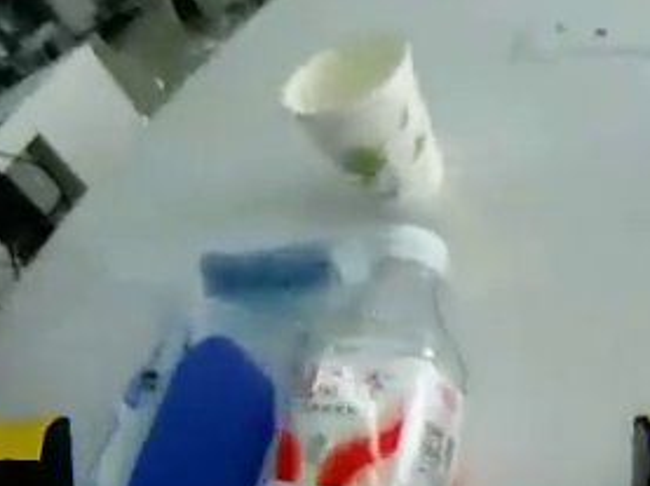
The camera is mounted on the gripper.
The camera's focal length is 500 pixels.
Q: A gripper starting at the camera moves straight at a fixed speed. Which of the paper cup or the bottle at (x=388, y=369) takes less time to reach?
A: The bottle.
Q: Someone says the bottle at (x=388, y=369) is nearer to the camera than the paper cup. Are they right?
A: Yes.
